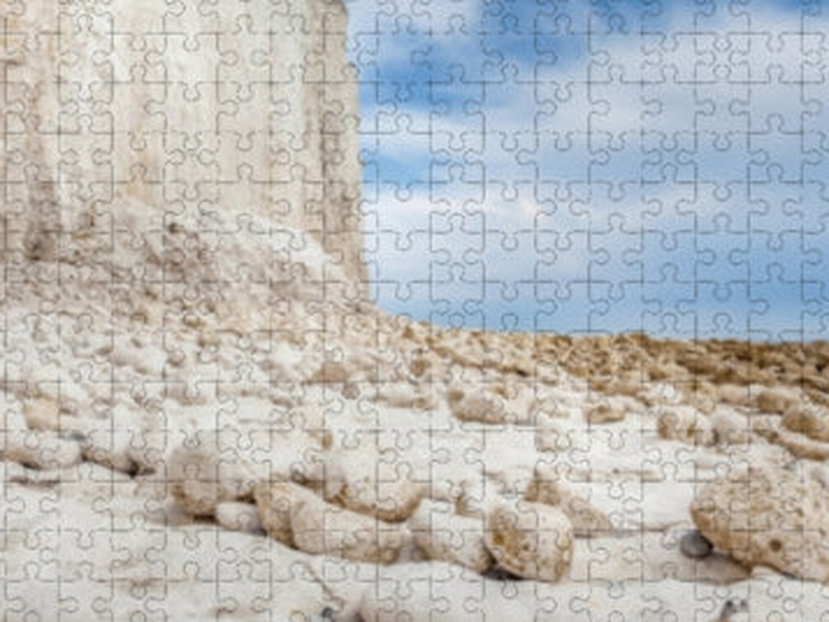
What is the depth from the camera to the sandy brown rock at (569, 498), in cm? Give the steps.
Edges: (531, 478), (613, 531)
Physical size across the view ≈ 32.2 cm
Size in the image = sqrt((613 - 531)^2 + (531 - 478)^2) = 98 px
Focal length ≈ 980 px
Distance from the camera = focal length * physical size / size in the image = 980 * 32.2 / 98 = 322.0 cm
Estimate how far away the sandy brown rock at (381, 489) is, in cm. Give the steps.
Edges: (324, 465), (425, 495)
Physical size across the view ≈ 33.2 cm
Size in the image = sqrt((425 - 324)^2 + (495 - 465)^2) = 105 px
Distance from the camera = focal length * physical size / size in the image = 980 * 33.2 / 105 = 309.9 cm
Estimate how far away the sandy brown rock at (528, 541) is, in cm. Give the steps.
Edges: (484, 541), (575, 541)
Physical size across the view ≈ 24.9 cm
Size in the image = 575 - 484 = 91 px
Distance from the camera = focal length * physical size / size in the image = 980 * 24.9 / 91 = 268.2 cm
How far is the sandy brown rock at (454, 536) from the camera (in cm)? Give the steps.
Edges: (407, 523), (486, 544)
Physical size across the view ≈ 23.1 cm
Size in the image = sqrt((486 - 407)^2 + (544 - 523)^2) = 82 px
Distance from the camera = focal length * physical size / size in the image = 980 * 23.1 / 82 = 276.1 cm
